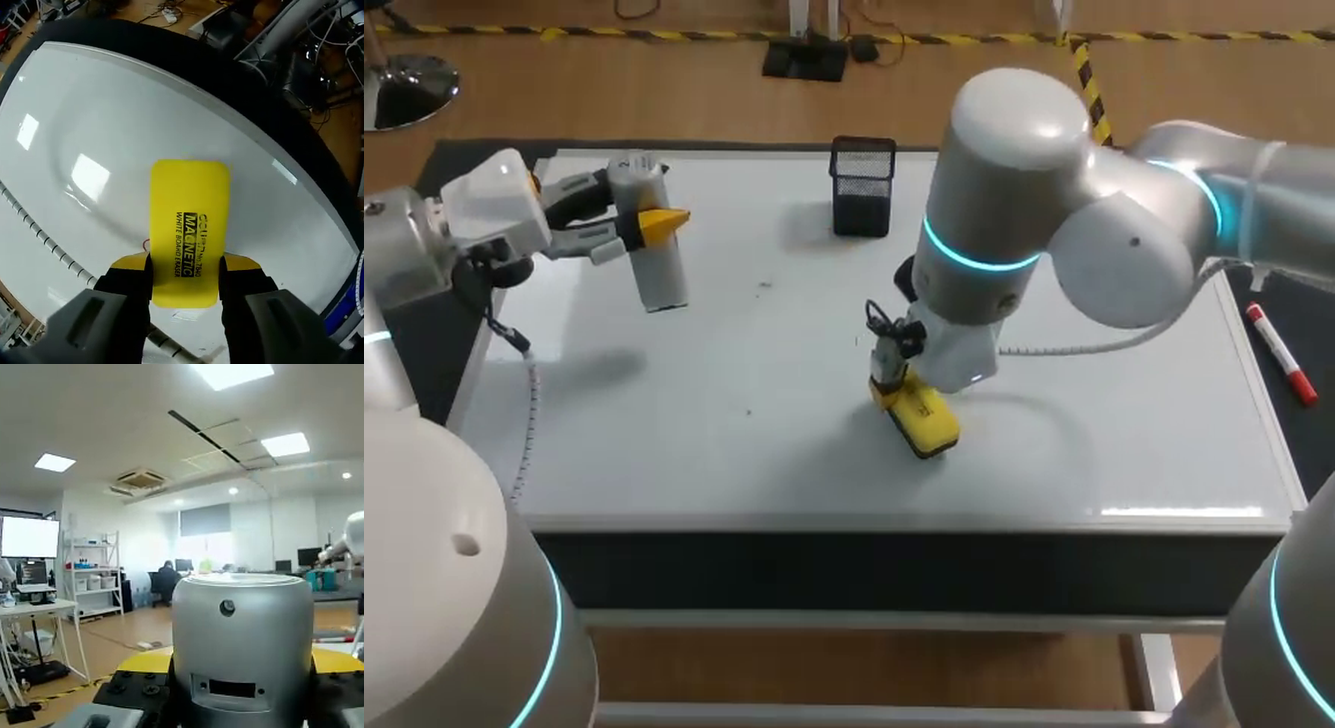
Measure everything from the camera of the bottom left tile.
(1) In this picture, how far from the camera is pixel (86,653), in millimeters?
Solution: Approximately 2649mm.
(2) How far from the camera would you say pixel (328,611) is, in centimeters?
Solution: It's roughly 337.0cm from the lens.
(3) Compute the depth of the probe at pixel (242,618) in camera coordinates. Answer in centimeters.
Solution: I'd estimate 6.9cm.
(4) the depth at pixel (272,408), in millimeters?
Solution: 2234mm.
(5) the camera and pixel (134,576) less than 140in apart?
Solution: No.
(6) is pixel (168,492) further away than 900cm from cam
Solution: No.
